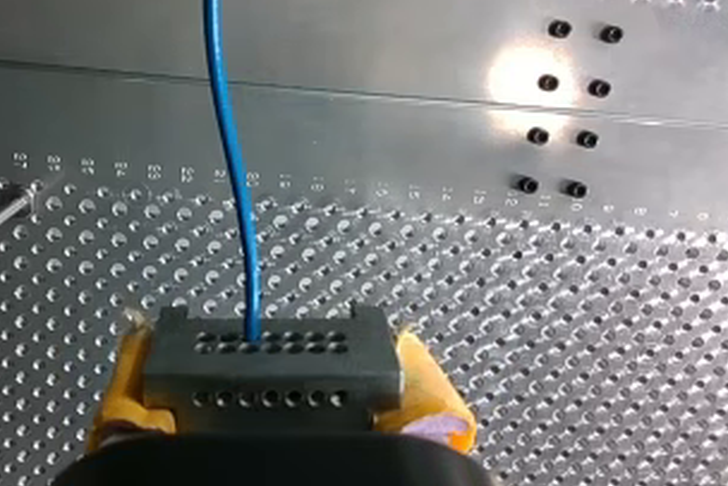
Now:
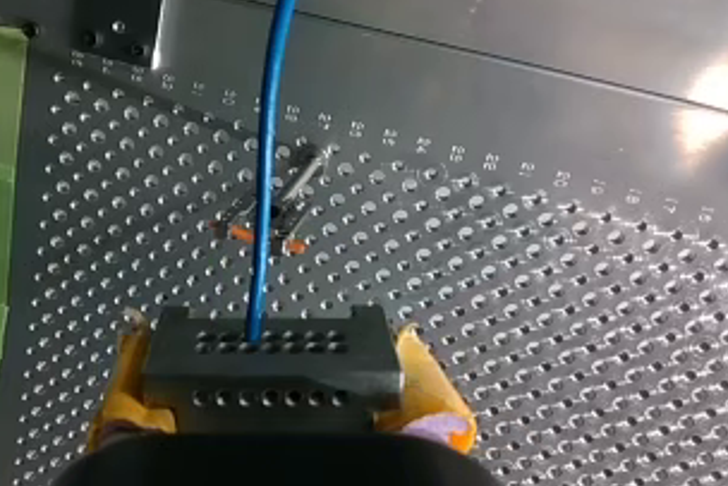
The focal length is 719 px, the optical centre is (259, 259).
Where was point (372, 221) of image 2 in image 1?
[93, 249]
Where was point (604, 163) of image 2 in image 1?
[285, 159]
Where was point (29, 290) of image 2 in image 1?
out of view
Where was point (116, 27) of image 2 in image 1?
out of view
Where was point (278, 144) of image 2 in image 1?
out of view
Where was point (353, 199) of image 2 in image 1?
[69, 231]
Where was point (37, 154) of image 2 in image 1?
out of view
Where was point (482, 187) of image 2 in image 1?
[185, 199]
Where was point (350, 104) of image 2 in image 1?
[47, 140]
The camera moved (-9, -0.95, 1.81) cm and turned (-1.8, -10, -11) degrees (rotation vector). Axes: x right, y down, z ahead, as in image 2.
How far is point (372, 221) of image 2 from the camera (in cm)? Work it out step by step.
Match in image 1: (93, 249)
Lens distortion: small
With the camera's turn undone = (93, 249) rotated by (1.8, 10, 11) degrees = (227, 208)
Shift in x = 227 - 372 = -145 px
Pixels from centre = 227 - 259 = -32 px
Depth = (focal length * move right - pixels from centre * move ahead) / shift = (719 * (-9) - (-32) * 1.81) / (-145) = (-6471 - (-57.92)) / (-145) = -6413.08 / (-145) = 44.2 cm
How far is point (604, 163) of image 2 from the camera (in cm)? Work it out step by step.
Match in image 1: (285, 159)
Lens distortion: small
With the camera's turn undone = (285, 159) rotated by (1.8, 10, 11) degrees = (434, 153)
Shift in x = 434 - 604 = -170 px
Pixels from centre = 434 - 259 = 175 px
Depth = (focal length * move right - pixels from centre * move ahead) / shift = (719 * (-9) - 175 * 1.81) / (-170) = (-6471 - 316.75) / (-170) = -6787.75 / (-170) = 39.9 cm
